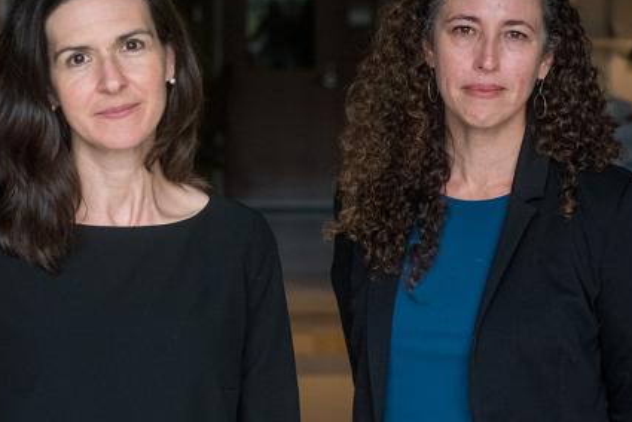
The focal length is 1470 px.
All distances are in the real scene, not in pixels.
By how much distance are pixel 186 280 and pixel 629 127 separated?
4190 mm

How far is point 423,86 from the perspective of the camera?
2286mm

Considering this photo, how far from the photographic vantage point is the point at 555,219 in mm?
2133

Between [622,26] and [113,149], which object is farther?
[622,26]

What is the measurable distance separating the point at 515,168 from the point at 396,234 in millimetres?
201

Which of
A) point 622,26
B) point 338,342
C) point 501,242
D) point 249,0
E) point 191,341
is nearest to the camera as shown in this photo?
point 191,341

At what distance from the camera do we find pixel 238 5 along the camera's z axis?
36.7 feet

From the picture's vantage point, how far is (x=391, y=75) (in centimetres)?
231

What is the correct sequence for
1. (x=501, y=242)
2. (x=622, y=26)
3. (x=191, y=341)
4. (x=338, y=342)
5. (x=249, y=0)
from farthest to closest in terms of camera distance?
(x=249, y=0)
(x=622, y=26)
(x=338, y=342)
(x=501, y=242)
(x=191, y=341)

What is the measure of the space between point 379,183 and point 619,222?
0.38 metres

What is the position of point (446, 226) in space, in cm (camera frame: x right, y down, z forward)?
(19, 2, 218)

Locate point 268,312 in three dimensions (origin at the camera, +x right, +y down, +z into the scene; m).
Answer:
(-0.06, 0.13, 1.88)

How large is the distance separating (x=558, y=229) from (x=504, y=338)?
0.18 metres

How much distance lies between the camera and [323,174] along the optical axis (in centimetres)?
1119

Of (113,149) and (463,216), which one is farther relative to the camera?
(463,216)

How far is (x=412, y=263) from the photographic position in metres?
2.16

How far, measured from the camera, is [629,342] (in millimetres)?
2122

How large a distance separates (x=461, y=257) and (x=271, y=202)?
8947mm

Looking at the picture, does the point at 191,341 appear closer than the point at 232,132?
Yes

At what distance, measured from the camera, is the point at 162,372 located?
1763 mm

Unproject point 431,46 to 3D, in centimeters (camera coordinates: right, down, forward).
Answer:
(18, -25, 224)

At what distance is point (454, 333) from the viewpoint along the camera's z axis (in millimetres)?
2092

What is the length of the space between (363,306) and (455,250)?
0.17 metres
